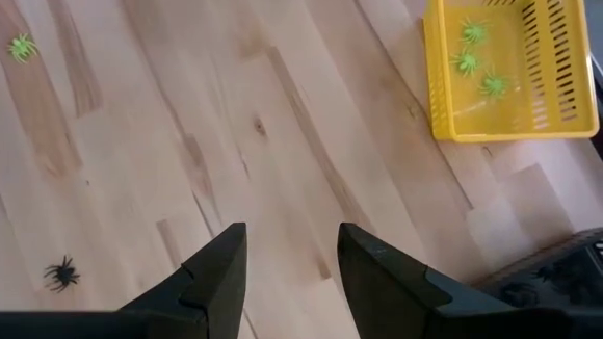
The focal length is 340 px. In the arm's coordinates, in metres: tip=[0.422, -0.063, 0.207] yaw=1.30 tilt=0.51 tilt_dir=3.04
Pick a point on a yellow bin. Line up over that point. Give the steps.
Yellow bin: at (532, 50)
Going straight down, the gripper lands at: (301, 240)
Offset right in the image ≈ 0.213 m
Offset up in the image ≈ 0.172 m
Image right, in the arm's axes = (cos(yaw), sin(yaw)) = (cos(1.30), sin(1.30)) = (0.267, 0.964)
Image up, in the arm's axes = (-sin(yaw), cos(yaw)) = (-0.964, 0.267)
Move = offset right · image right + offset up · image up = 0.213 · (0.267, 0.964) + 0.172 · (-0.964, 0.267) = (-0.109, 0.251) m
Goal = tip + move = (0.422, -0.063) + (-0.109, 0.251) = (0.313, 0.188) m
Length of the move = √((-0.109)² + 0.251²) = 0.274 m
Lined up before moving (within 0.02 m)? 0.274 ≥ 0.02, so no
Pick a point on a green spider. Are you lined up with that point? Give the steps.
Green spider: at (22, 50)
Going straight down, the gripper lands at: (301, 240)
Offset right in the image ≈ -0.279 m
Offset up in the image ≈ 0.188 m
Image right, in the arm's axes = (cos(yaw), sin(yaw)) = (cos(1.30), sin(1.30)) = (0.267, 0.964)
Image up, in the arm's axes = (-sin(yaw), cos(yaw)) = (-0.964, 0.267)
Move = offset right · image right + offset up · image up = -0.279 · (0.267, 0.964) + 0.188 · (-0.964, 0.267) = (-0.256, -0.219) m
Goal = tip + move = (0.422, -0.063) + (-0.256, -0.219) = (0.166, -0.282) m
Length of the move = √((-0.256)² + (-0.219)²) = 0.337 m
Lined up (within 0.02 m)? 0.337 ≥ 0.02, so no
